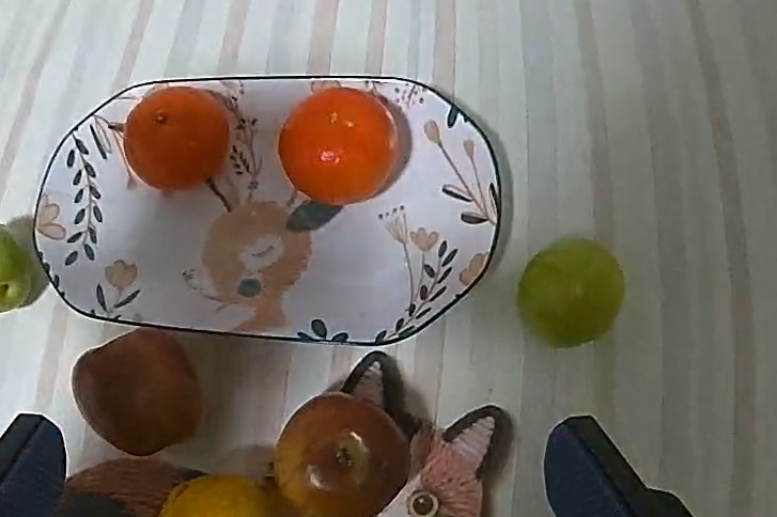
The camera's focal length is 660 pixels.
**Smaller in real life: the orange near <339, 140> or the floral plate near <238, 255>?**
the orange

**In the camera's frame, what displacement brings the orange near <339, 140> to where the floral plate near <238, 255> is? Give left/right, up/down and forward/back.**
56 millimeters to the left, 60 millimeters down, 41 millimeters forward

